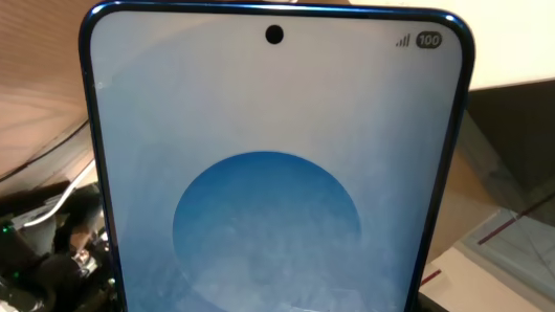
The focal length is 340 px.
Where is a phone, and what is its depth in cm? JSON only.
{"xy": [275, 109], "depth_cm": 7.1}
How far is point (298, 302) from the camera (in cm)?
8.8
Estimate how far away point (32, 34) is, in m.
0.231
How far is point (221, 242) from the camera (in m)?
0.082
